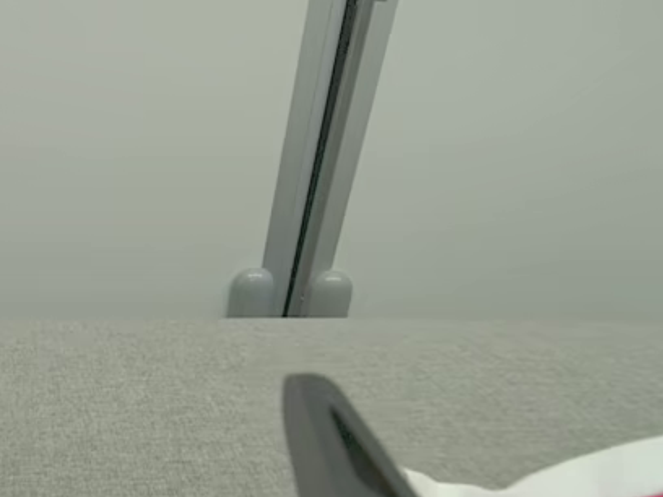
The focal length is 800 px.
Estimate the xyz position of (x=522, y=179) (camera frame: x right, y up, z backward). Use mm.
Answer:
(161, 58, -765)

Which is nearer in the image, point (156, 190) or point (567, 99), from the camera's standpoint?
point (156, 190)

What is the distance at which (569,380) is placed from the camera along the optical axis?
0.374 metres

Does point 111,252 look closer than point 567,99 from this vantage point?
Yes

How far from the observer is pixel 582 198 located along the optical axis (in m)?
0.795

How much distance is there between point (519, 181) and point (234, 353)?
0.474 metres

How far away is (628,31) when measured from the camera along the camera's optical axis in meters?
0.731

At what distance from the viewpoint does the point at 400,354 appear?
0.376 metres

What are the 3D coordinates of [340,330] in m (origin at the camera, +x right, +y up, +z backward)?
(0.004, -0.039, -0.392)

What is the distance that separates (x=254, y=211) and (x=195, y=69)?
0.439ft

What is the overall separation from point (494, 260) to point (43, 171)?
42.1 cm

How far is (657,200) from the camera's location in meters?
0.820

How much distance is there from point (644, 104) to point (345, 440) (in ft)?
2.408

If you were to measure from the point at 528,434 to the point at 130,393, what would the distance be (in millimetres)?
151

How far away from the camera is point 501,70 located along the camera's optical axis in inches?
28.07

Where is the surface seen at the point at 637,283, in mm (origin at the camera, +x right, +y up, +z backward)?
(290, -38, -860)

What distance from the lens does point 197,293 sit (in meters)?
0.717

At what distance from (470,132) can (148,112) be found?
0.273 metres

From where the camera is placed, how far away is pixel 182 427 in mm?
282

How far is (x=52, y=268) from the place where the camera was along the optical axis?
25.95 inches
